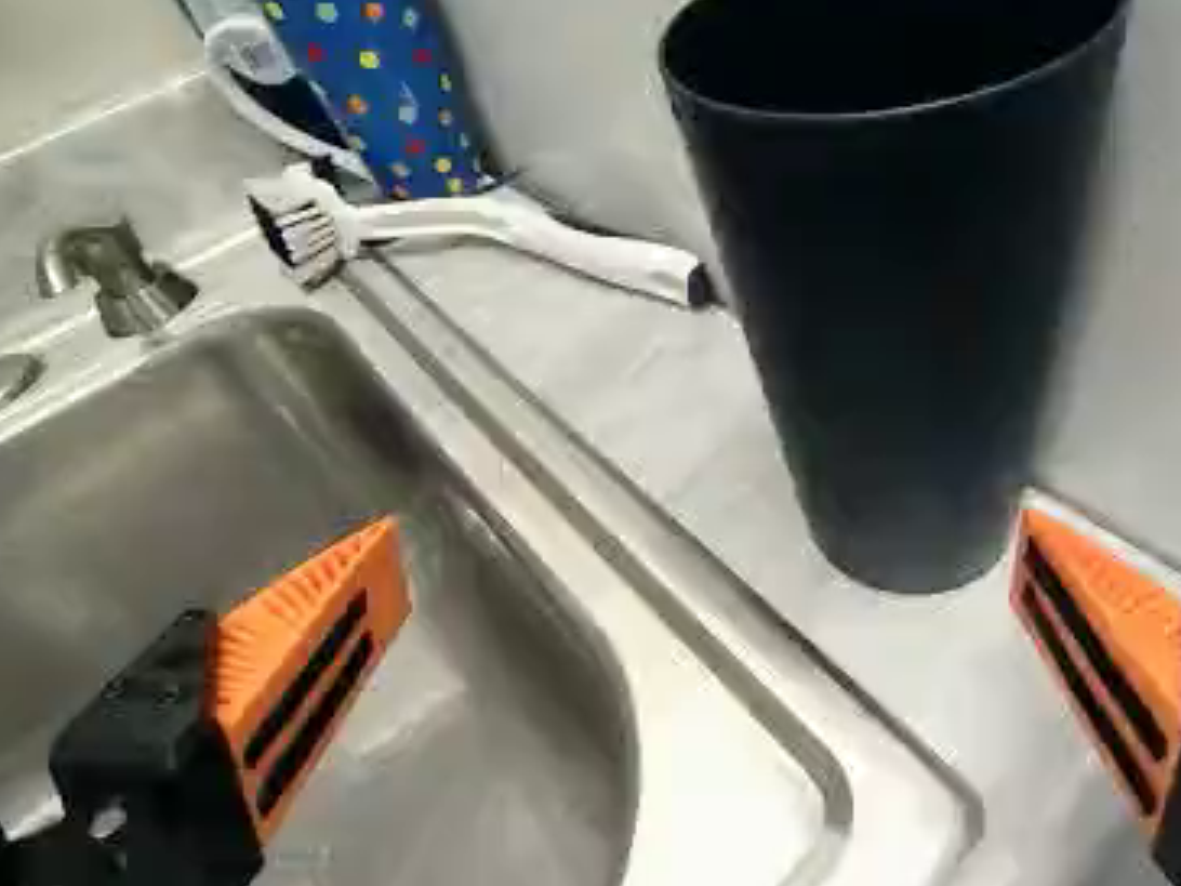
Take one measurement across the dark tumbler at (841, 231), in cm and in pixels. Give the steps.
Physical span ≈ 7.7 cm
Edges: (705, 202), (1070, 280)
Apparent span = √((1070 - 705)² + (280 - 202)²) = 373 px
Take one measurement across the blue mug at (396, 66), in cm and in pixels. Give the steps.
Physical span ≈ 7.3 cm
Edges: (325, 100), (445, 43)
Apparent span = √((445 - 325)² + (100 - 43)²) = 133 px
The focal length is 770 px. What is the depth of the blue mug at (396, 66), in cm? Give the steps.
Depth = focal length · physical span / apparent span = 770 · 7.3 / 133 = 42.3 cm
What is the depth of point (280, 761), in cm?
13.0
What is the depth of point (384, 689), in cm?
48.0
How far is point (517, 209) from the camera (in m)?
0.411
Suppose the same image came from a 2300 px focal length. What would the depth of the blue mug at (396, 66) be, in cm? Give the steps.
Depth = focal length · physical span / apparent span = 2300 · 7.3 / 133 = 126.2 cm
